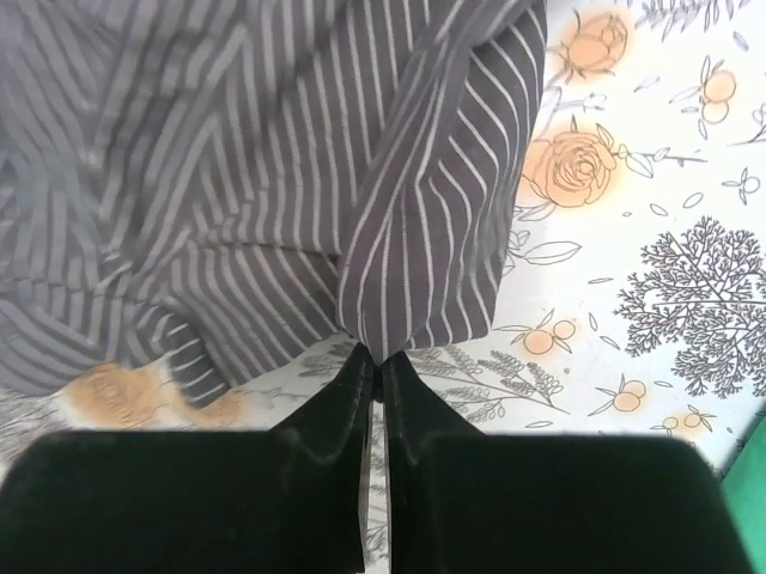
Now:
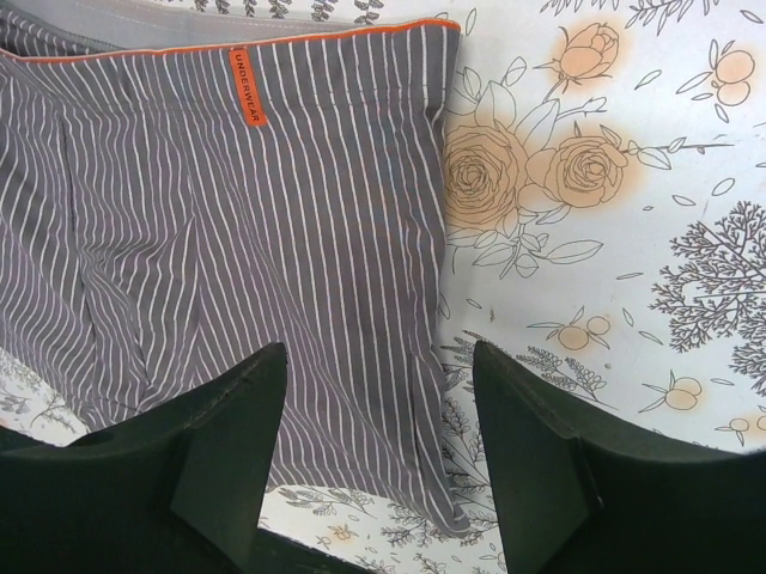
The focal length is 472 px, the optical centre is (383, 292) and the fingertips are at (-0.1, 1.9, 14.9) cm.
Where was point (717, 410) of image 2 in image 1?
[655, 411]
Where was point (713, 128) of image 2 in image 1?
[694, 143]
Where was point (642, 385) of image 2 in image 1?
[595, 389]
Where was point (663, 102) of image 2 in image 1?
[656, 109]
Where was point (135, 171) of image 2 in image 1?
out of view
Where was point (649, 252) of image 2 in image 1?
[621, 258]
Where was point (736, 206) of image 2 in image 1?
[700, 220]
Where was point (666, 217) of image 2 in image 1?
[641, 224]
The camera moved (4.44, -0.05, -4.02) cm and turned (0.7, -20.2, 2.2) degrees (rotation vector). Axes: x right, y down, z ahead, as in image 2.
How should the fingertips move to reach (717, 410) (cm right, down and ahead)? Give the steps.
Match in image 1: (655, 411)
Lens distortion: small
Corrected for the turn = (655, 411) rotated by (-0.7, 20.2, -2.2) degrees = (958, 442)
Shift in x = 958 - 717 = 241 px
Pixels from centre = 958 - 383 = 575 px
Depth = (focal length * move right - pixels from centre * move ahead) / shift = (472 * 4.44 - 575 * (-4.02)) / 241 = (2095.68 - (-2311.5)) / 241 = 4407.18 / 241 = 18.3 cm
Right of the camera ~ 13.2 cm
Down from the camera ~ 4.7 cm
Offset = (right, down, depth) - fingertips = (13.2, 4.7, 18.3) - (-0.1, 1.9, 14.9) = (13.3, 2.8, 3.4) cm
Between the fingers? no
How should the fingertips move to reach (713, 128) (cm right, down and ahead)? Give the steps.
Match in image 1: (694, 143)
Lens distortion: small
Corrected for the turn = (694, 143) rotated by (-0.7, 20.2, -2.2) degrees = (1010, 71)
Shift in x = 1010 - 713 = 297 px
Pixels from centre = 1010 - 383 = 627 px
Depth = (focal length * move right - pixels from centre * move ahead) / shift = (472 * 4.44 - 627 * (-4.02)) / 297 = (2095.68 - (-2520.54)) / 297 = 4616.22 / 297 = 15.5 cm
Right of the camera ~ 11.0 cm
Down from the camera ~ -5.5 cm
Offset = (right, down, depth) - fingertips = (11.0, -5.5, 15.5) - (-0.1, 1.9, 14.9) = (11.1, -7.4, 0.6) cm
Between the fingers? no
